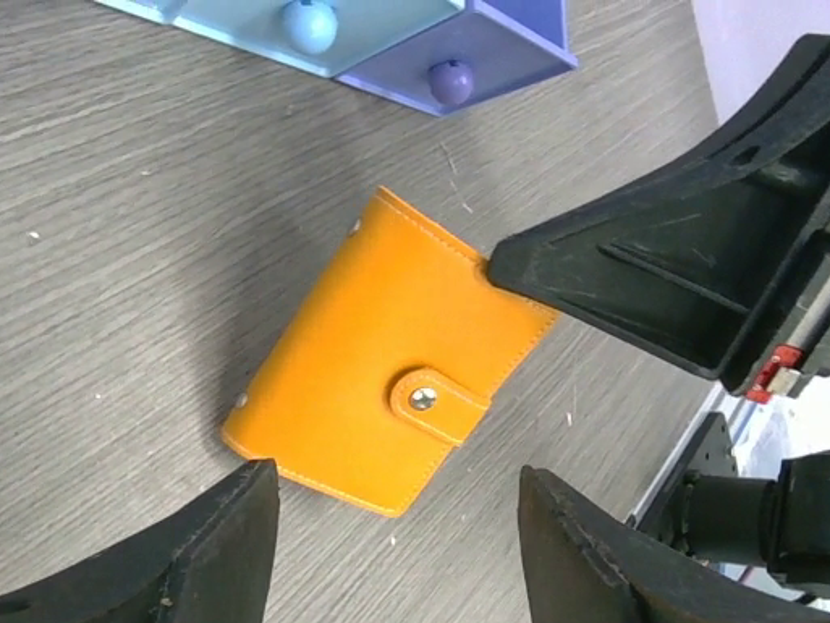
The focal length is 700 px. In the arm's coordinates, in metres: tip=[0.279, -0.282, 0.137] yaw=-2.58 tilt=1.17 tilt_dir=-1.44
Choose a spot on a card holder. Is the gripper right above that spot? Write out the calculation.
Card holder: at (405, 343)
Going straight down, the gripper lands at: (142, 474)
Gap right in the image ~ 0.059 m
Gap up in the image ~ 0.043 m
Image right, in the arm's axes = (cos(yaw), sin(yaw)) = (cos(-2.58), sin(-2.58)) = (-0.846, -0.533)
Image up, in the arm's axes = (-sin(yaw), cos(yaw)) = (0.533, -0.846)
Move = gap right * image right + gap up * image up = 0.059 * (-0.846, -0.533) + 0.043 * (0.533, -0.846) = (-0.027, -0.068) m
Target = tip + move = (0.279, -0.282) + (-0.027, -0.068) = (0.252, -0.350) m
Length of the move = sqrt((-0.027)**2 + (-0.068)**2) = 0.073 m
Lined up (within 0.02 m)? 0.073 >= 0.02, so no
